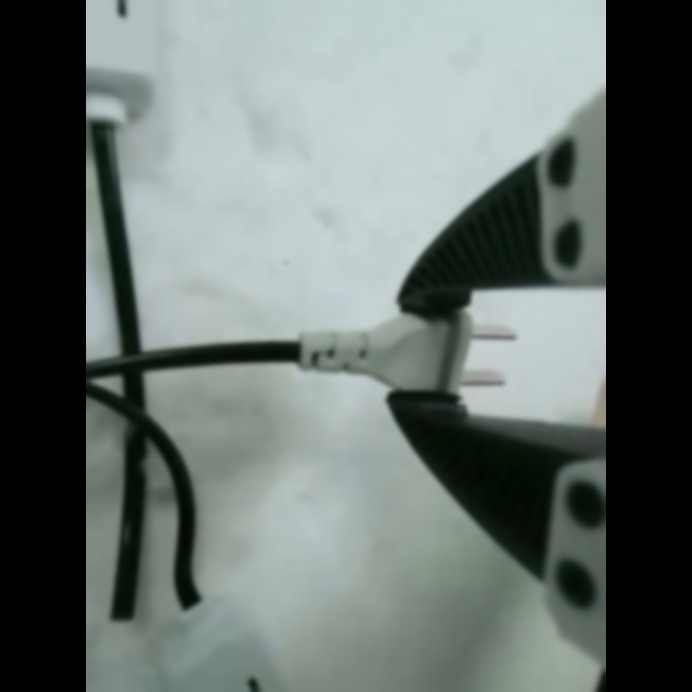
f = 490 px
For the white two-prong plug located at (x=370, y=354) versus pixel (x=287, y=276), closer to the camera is the white two-prong plug located at (x=370, y=354).
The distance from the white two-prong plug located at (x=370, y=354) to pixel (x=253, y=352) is 28 millimeters.
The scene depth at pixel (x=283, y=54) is 158 millimeters.
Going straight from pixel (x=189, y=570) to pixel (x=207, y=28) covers 161 millimeters.
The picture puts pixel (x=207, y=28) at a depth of 148 millimeters.
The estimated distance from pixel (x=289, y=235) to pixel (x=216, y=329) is 39 millimeters.
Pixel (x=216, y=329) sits 151 millimeters from the camera.
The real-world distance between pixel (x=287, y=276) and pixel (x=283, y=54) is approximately 70 millimeters.
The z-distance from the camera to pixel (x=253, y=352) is 117 millimeters.
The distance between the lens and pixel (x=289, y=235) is 160 millimeters.
